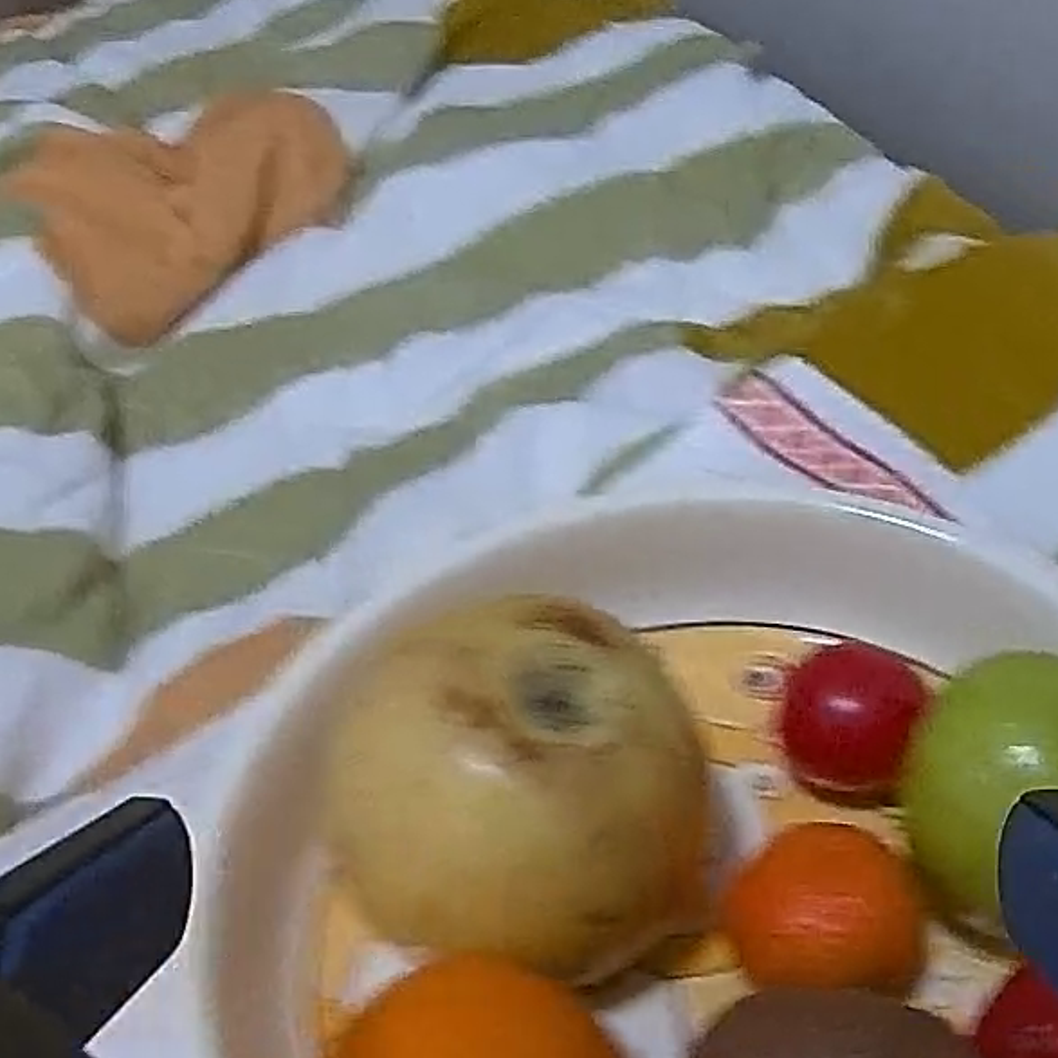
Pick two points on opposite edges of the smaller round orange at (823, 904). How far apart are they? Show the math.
Real span ≈ 3.6 cm
Edge pixels: (723, 899), (923, 909)
Apparent span = √((923 − 723)² + (909 − 899)²) = 200 px
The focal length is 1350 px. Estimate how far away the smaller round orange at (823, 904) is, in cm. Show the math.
Distance = focal length × real span / apparent span = 1350 × 3.6 / 200 = 24.3 cm
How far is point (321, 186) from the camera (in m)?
0.79
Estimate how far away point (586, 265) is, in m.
0.73
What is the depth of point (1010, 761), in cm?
22.4
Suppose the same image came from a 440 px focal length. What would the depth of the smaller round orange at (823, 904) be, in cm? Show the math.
Distance = focal length × real span / apparent span = 440 × 3.6 / 200 = 7.9 cm
